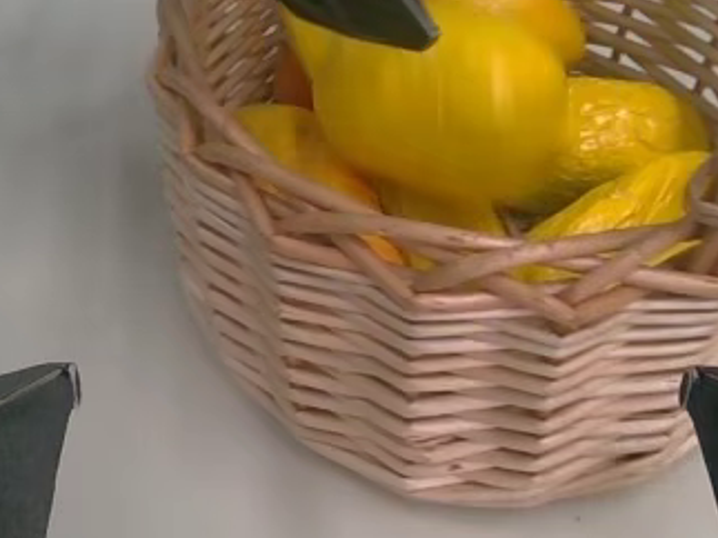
[request] what is distance of the spot at pixel (450,207) to the camera
Give it in inches.
[reply] 9.8
[request] How far away does the spot at pixel (318,532) sit from the point where this was shot in inches?
[reply] 8.8
[request] The spot at pixel (516,141) is how far from the camera in inches?
[reply] 9.2
[request] Say whether the spot at pixel (36,65) sits closer to the lens than the spot at pixel (350,347) does.
[reply] No.
[request] Please determine how far apart the spot at pixel (87,334) and the spot at pixel (318,532) are. Give it in inches.
[reply] 3.8
